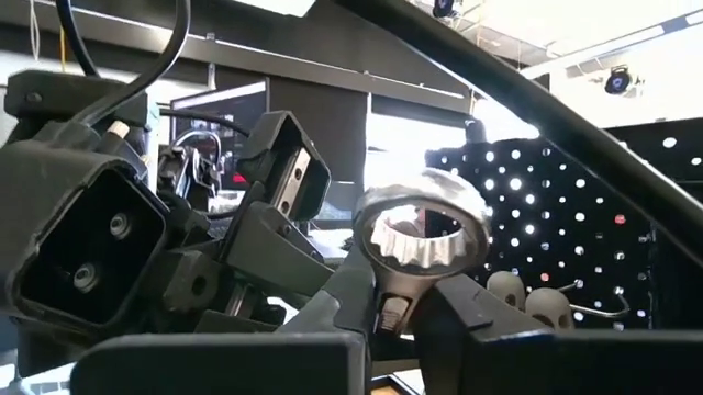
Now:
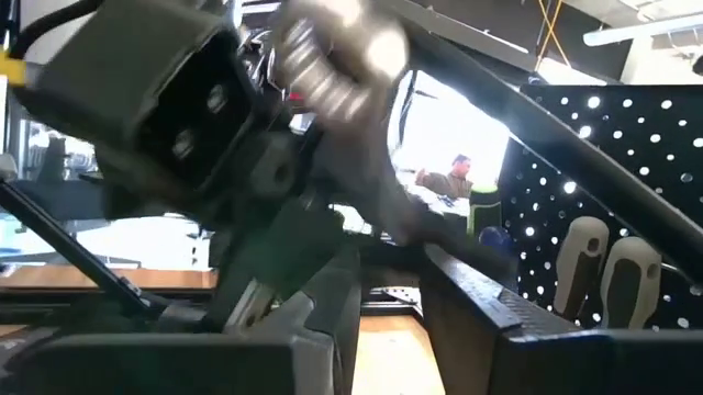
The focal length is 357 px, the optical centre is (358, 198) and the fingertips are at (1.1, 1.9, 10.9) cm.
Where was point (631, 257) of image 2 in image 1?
[542, 311]
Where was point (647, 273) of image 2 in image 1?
[559, 324]
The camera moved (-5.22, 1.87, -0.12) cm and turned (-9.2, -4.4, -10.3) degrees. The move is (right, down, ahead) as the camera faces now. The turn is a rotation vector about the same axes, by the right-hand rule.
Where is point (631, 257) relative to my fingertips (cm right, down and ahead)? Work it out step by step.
In image 1: (542, 311)
Lens distortion: small
Without the rotation = (542, 311) rotated by (9.2, 4.4, 10.3) degrees = (550, 287)
Shift in x = 550 − 631 = -81 px
Pixels from centre = 550 − 358 = 192 px
Depth = (focal length × move right − pixels from centre × move ahead) / shift = (357 × (-5.22) − 192 × (-0.12)) / (-81) = (-1863.54 − (-23.04)) / (-81) = -1840.5 / (-81) = 22.7 cm
Right of the camera ≈ 17.6 cm
Down from the camera ≈ 3.8 cm
From the fingertips = (right, down, depth) − fingertips = (17.6, 3.8, 22.7) − (1.1, 1.9, 10.9) = (16.5, 1.9, 11.8) cm
Would closing now pinch that exact spot? no
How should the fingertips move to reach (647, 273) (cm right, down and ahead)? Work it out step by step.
In image 1: (559, 324)
Lens distortion: small
Without the rotation = (559, 324) rotated by (9.2, 4.4, 10.3) degrees = (564, 302)
Shift in x = 564 − 647 = -83 px
Pixels from centre = 564 − 358 = 206 px
Depth = (focal length × move right − pixels from centre × move ahead) / shift = (357 × (-5.22) − 206 × (-0.12)) / (-83) = (-1863.54 − (-24.72)) / (-83) = -1838.82 / (-83) = 22.2 cm
Right of the camera ≈ 18.2 cm
Down from the camera ≈ 4.8 cm
From the fingertips = (right, down, depth) − fingertips = (18.2, 4.8, 22.2) − (1.1, 1.9, 10.9) = (17.1, 2.9, 11.3) cm
Would closing now pinch that exact spot? no
